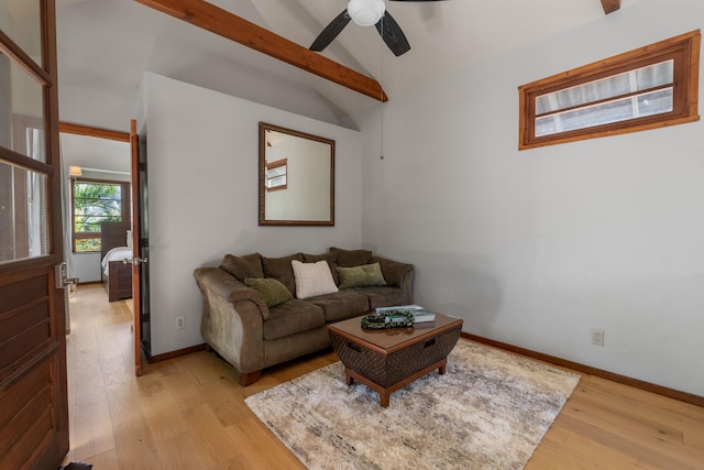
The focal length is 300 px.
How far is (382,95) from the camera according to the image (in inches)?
158

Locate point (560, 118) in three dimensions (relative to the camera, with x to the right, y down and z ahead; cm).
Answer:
(182, -102, 265)

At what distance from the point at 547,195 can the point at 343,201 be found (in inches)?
97.3

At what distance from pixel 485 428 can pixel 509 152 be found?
7.75ft

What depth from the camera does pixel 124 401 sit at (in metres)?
2.07

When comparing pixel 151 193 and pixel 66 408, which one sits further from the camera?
pixel 151 193

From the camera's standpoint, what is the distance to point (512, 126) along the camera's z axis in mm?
2912

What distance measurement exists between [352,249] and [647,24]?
11.6ft

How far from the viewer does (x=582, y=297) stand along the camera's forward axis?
2.53 m

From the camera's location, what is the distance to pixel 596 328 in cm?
247

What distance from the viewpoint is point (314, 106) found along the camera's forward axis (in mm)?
4613

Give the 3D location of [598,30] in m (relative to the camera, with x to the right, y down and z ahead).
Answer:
(1.95, -1.62, 2.40)

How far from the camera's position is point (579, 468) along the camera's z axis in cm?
152

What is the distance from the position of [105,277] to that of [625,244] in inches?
283

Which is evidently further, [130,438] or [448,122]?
[448,122]

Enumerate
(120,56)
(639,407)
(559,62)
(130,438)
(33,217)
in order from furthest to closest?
(120,56)
(559,62)
(639,407)
(130,438)
(33,217)

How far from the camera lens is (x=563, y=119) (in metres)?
2.63

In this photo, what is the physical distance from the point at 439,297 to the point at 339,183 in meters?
2.02

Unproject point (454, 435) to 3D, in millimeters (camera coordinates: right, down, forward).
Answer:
(587, 1143, 1734)

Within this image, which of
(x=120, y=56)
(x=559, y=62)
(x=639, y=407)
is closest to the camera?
(x=639, y=407)

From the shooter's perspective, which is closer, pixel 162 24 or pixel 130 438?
pixel 130 438

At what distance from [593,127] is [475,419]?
242 centimetres

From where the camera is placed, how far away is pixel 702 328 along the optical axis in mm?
2049
